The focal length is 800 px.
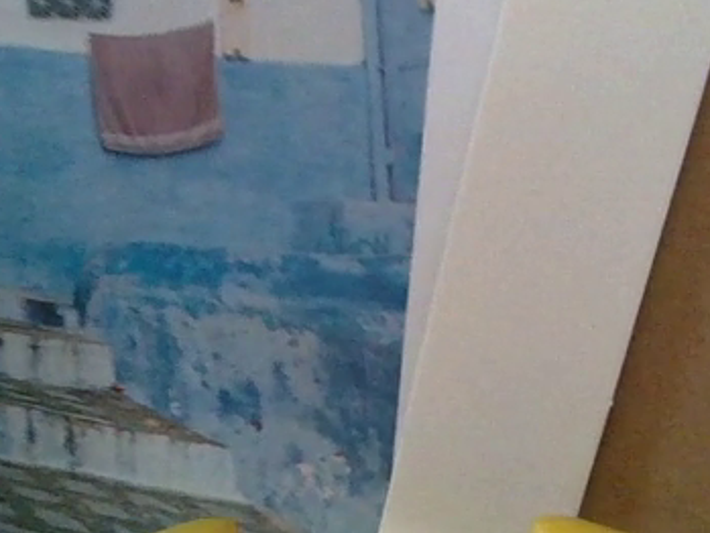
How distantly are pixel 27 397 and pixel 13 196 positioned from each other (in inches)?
1.36

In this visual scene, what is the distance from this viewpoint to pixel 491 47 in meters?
0.099

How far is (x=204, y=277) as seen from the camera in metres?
0.121

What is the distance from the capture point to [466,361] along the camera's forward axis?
0.104 m

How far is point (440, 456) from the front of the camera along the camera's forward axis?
108 millimetres

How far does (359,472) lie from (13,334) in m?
0.066

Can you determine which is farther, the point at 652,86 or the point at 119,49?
the point at 119,49

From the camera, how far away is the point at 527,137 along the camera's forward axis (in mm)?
98

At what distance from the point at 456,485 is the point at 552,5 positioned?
6.3 cm

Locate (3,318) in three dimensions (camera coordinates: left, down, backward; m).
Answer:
(0.060, 0.009, -0.138)

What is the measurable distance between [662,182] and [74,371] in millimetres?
96

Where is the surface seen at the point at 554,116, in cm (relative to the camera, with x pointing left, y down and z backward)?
(-2.4, -1.8, -9.6)

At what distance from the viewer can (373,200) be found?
0.357 feet

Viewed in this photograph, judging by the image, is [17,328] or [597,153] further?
[17,328]

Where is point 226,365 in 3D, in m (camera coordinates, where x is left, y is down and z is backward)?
(0.019, 0.015, -0.121)

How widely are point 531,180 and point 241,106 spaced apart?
43mm

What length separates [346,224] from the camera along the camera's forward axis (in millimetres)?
111

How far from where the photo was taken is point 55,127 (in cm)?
12.8

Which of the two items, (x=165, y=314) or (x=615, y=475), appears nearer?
(x=615, y=475)

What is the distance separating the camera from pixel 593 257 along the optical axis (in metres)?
0.097

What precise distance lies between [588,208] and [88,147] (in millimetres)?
77
